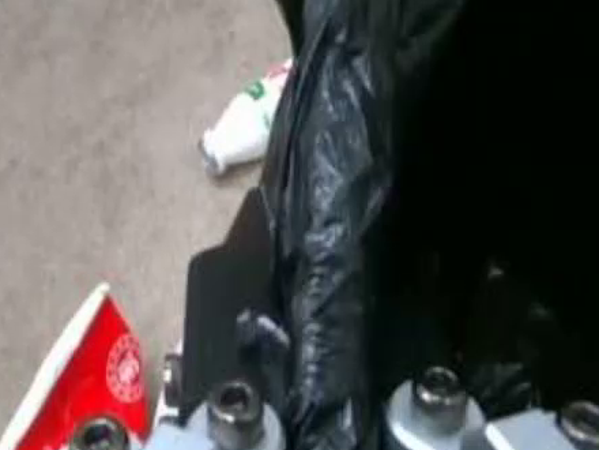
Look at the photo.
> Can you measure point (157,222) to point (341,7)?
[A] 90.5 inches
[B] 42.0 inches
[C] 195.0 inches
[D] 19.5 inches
[D]
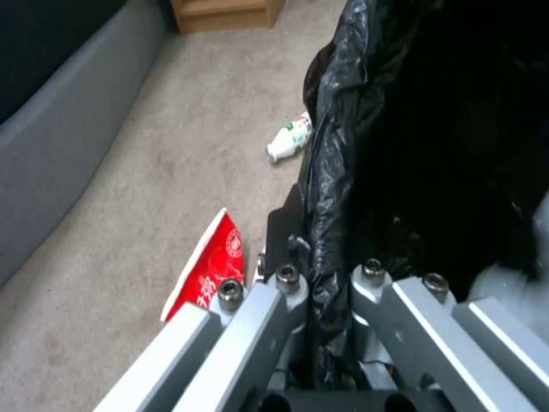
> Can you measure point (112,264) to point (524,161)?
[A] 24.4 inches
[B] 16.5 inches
[A]
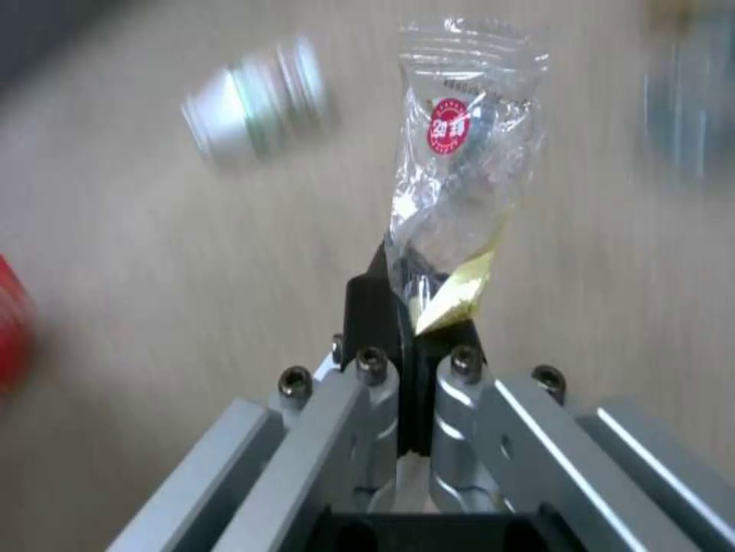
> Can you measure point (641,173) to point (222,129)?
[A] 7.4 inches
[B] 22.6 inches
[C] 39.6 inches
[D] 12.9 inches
[D]
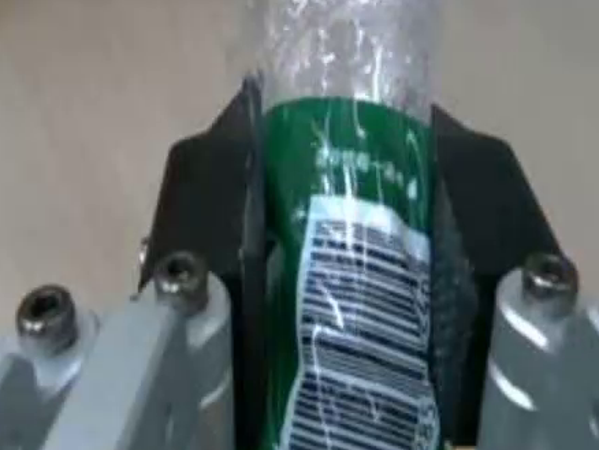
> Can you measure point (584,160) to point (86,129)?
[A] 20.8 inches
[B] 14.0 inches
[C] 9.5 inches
[C]
